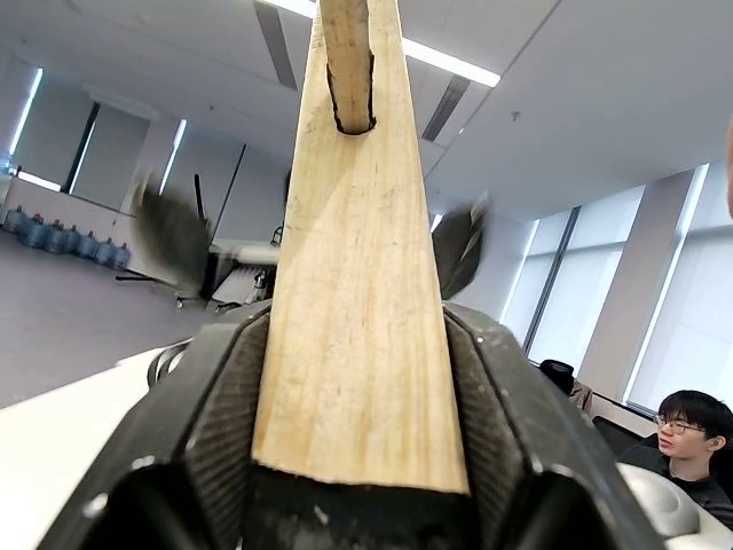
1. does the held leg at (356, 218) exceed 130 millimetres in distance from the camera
No
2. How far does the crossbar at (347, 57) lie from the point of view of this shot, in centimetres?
8.8
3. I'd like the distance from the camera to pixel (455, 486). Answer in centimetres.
6.3
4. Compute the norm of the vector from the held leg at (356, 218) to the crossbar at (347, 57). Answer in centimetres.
4.0
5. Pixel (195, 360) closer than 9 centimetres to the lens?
Yes
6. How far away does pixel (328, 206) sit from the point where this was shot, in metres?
0.092
